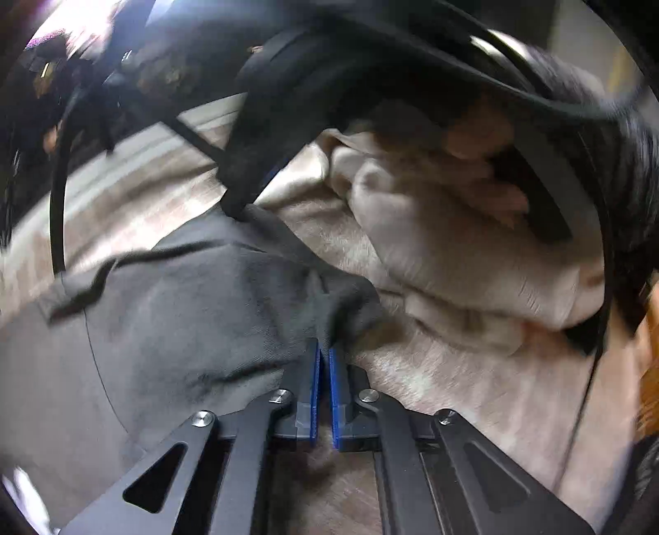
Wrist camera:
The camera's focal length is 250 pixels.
- distance from camera to pixel (x=529, y=401)?
A. 23.6 cm
B. 12.7 cm
C. 44.0 cm
- B
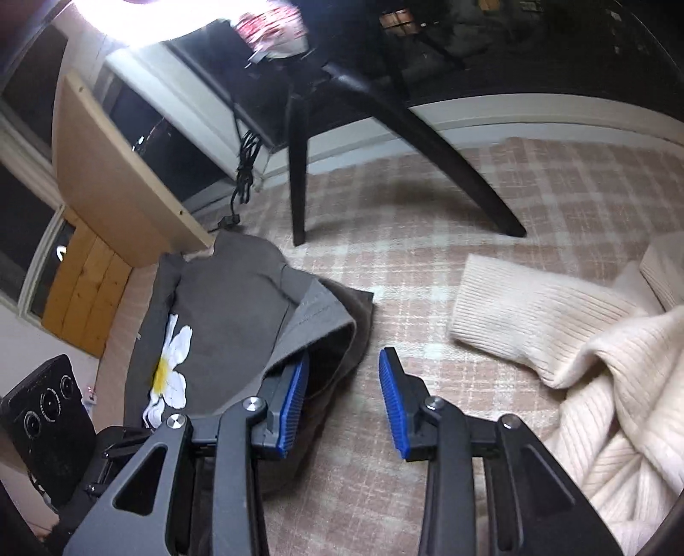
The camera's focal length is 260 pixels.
- distance from camera to pixel (x=532, y=215)?
A. 7.6 cm
B. 14.9 cm
- B
